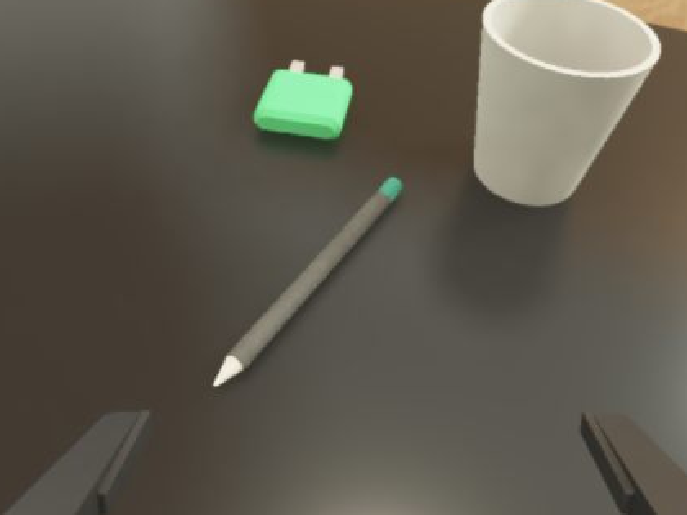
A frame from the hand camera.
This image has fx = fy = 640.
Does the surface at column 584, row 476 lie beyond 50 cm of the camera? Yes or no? no
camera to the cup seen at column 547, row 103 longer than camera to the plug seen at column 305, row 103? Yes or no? no
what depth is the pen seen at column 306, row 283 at 24.2 cm
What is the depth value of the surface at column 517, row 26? 27.8 cm
